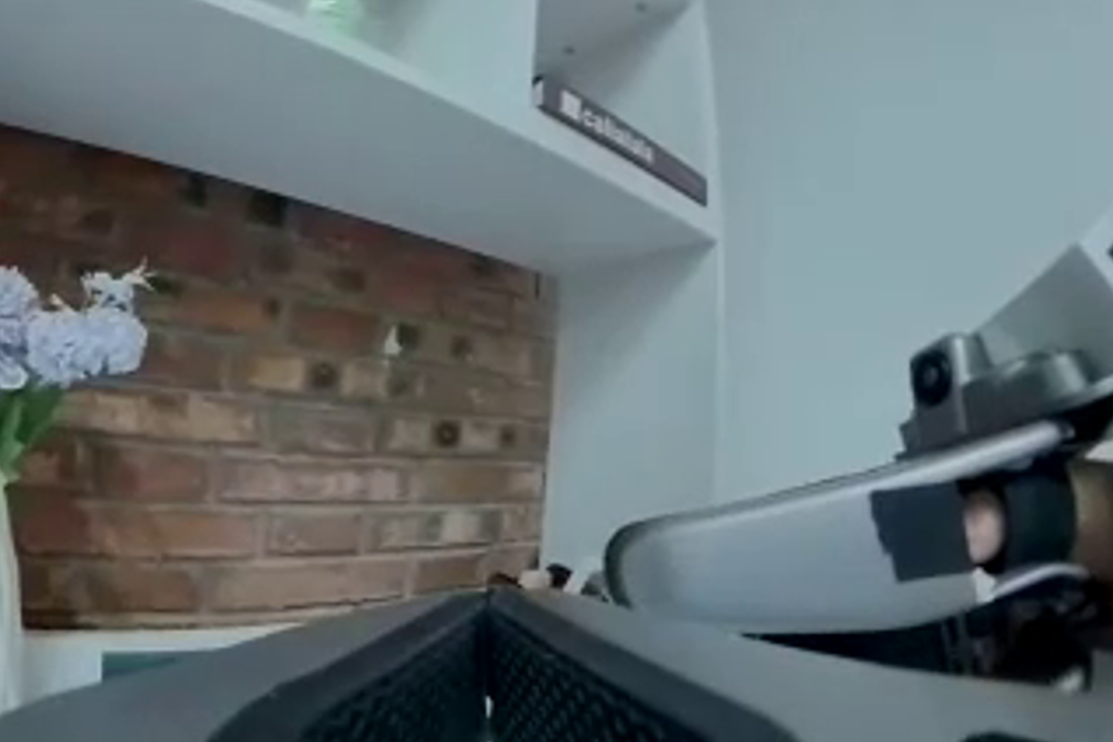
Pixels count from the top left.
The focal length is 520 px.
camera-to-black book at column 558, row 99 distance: 15.3 in
